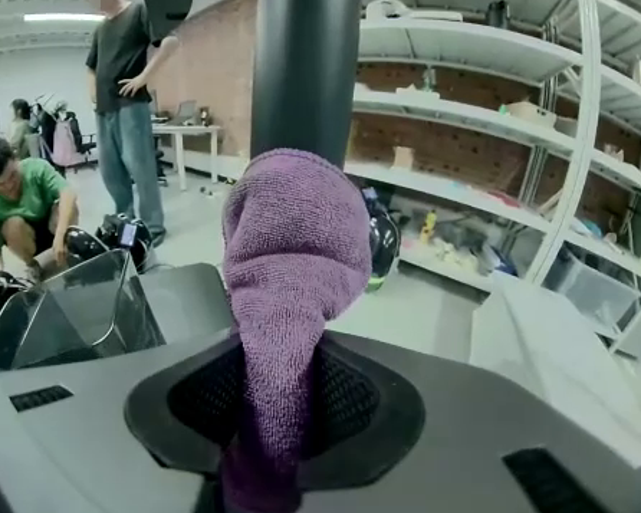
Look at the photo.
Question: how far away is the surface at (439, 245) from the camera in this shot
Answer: 134 centimeters

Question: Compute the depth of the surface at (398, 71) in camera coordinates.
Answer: 133 centimeters

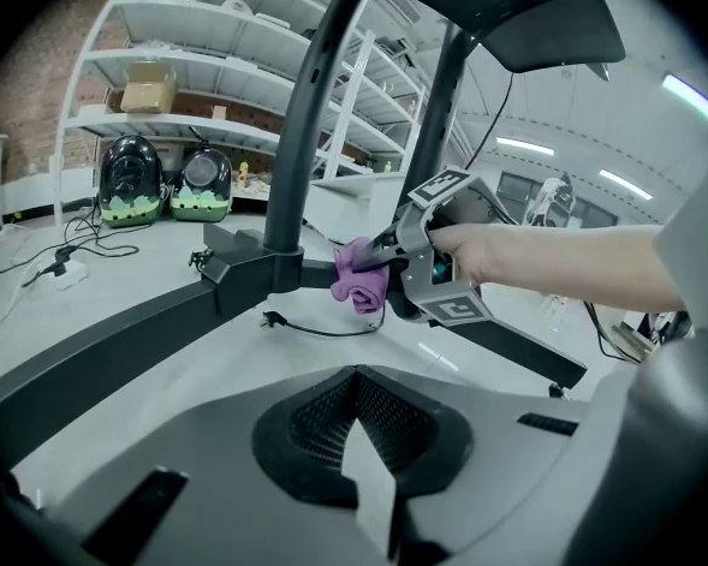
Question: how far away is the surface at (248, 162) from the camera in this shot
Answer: 143 centimeters

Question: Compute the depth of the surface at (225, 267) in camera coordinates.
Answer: 16 centimeters

